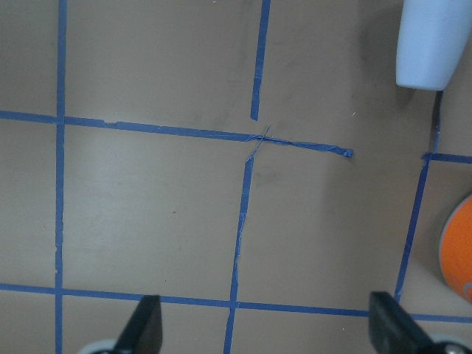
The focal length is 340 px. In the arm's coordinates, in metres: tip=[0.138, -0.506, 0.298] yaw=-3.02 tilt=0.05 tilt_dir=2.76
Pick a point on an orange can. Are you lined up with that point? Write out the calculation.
Orange can: pixel (456, 237)
Going straight down, the gripper lands at: (238, 193)
Offset right in the image ≈ 0.274 m
Offset up in the image ≈ -0.058 m
Image right, in the arm's axes = (cos(yaw), sin(yaw)) = (cos(-3.02), sin(-3.02)) = (-0.993, -0.121)
Image up, in the arm's axes = (-sin(yaw), cos(yaw)) = (0.121, -0.993)
Move = offset right · image right + offset up · image up = 0.274 · (-0.993, -0.121) + (-0.058) · (0.121, -0.993) = (-0.279, 0.024) m
Goal = tip + move = (0.138, -0.506) + (-0.279, 0.024) = (-0.141, -0.482) m
Distance to move = √((-0.279)² + 0.024²) = 0.280 m
Lined up (within 0.02 m)? 0.280 ≥ 0.02, so no
